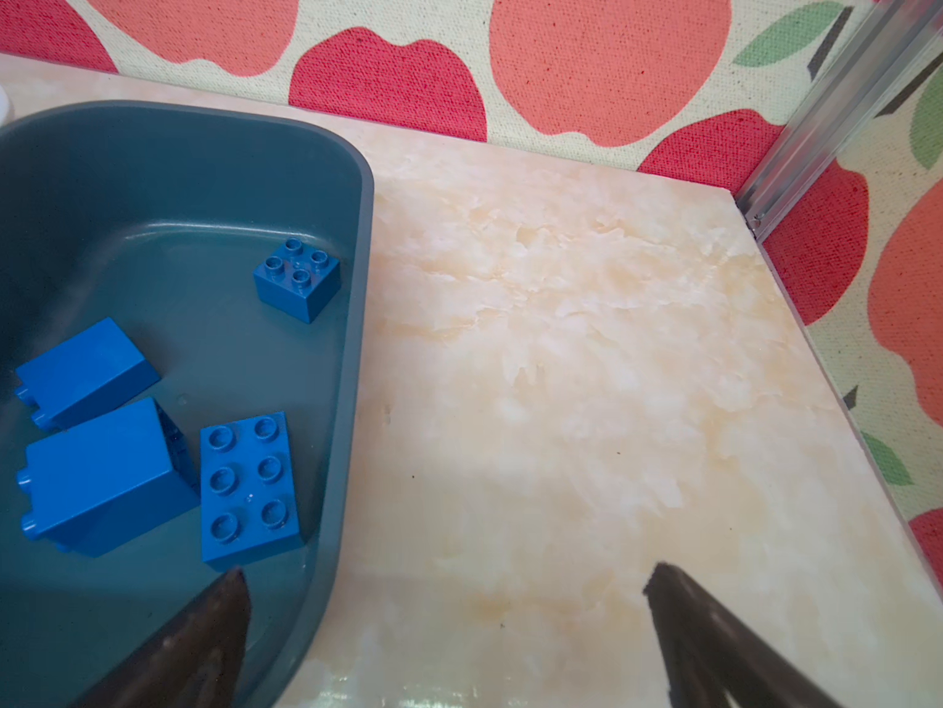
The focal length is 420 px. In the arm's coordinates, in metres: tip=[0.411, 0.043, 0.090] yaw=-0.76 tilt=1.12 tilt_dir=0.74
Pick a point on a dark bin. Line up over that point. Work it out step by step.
Dark bin: pixel (140, 173)
Spot straight below the gripper: (415, 630)
Error right in the image ≈ -0.159 m
Error up in the image ≈ 0.192 m
Image right, in the arm's axes = (cos(yaw), sin(yaw)) = (cos(-0.76), sin(-0.76)) = (0.725, -0.689)
Image up, in the arm's axes = (-sin(yaw), cos(yaw)) = (0.689, 0.725)
Move = error right × image right + error up × image up = -0.159 × (0.725, -0.689) + 0.192 × (0.689, 0.725) = (0.017, 0.249) m
Goal = tip + move = (0.411, 0.043) + (0.017, 0.249) = (0.428, 0.292) m
Distance to move = √(0.017² + 0.249²) = 0.250 m
Lined up to begin with (within 0.02 m)? 0.250 ≥ 0.02, so no
